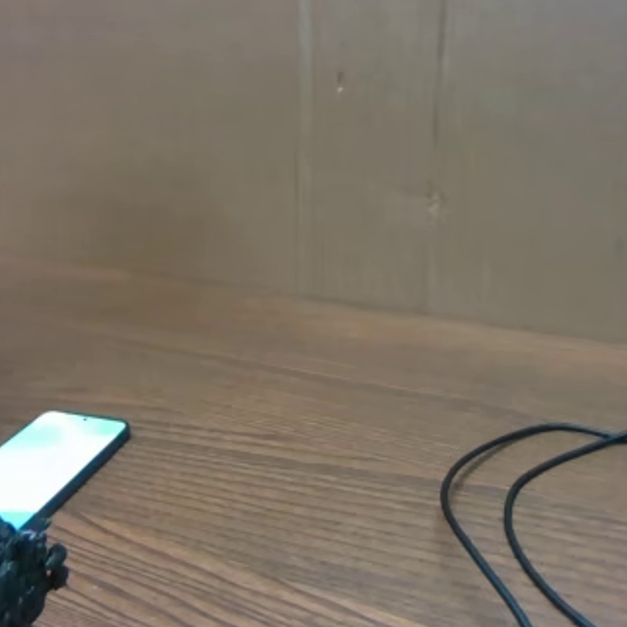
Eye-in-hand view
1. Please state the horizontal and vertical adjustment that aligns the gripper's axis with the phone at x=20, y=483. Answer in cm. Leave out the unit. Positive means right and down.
(-21.2, 18.6)
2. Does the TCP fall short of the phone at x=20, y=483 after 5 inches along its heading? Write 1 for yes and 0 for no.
1
